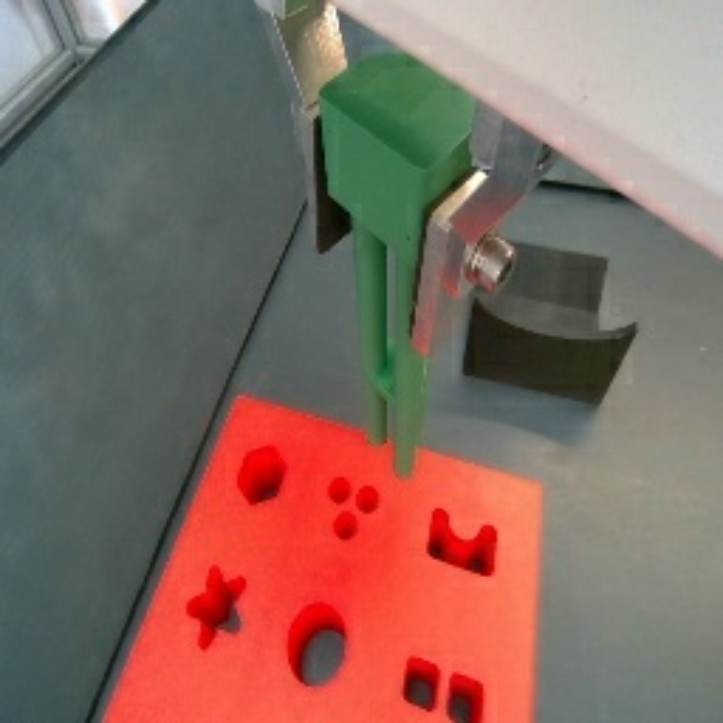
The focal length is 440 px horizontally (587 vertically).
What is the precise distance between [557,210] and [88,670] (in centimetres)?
54.3

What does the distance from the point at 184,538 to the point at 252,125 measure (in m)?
0.346

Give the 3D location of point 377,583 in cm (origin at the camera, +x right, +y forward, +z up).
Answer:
(1.5, 27.6, -10.3)

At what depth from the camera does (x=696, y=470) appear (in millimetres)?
347

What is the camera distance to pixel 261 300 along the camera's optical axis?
0.457m

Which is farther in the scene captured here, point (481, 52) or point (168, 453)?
point (168, 453)

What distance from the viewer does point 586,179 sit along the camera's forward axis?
0.504 metres

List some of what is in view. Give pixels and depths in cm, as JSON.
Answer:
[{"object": "fixture", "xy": [552, 331], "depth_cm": 34.9}]

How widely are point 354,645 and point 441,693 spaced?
53mm

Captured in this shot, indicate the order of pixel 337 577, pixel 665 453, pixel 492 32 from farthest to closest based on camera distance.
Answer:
pixel 665 453, pixel 337 577, pixel 492 32

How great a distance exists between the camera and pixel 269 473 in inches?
13.47

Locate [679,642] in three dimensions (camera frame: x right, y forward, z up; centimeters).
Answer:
(21.8, 29.3, -14.0)

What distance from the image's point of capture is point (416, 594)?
27.1cm

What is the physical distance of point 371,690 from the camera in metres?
0.249

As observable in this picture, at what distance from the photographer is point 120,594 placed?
31.9 cm

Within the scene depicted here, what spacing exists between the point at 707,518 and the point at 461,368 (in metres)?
0.203

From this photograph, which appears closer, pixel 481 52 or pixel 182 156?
pixel 481 52

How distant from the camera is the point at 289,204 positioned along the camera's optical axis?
50.9 cm
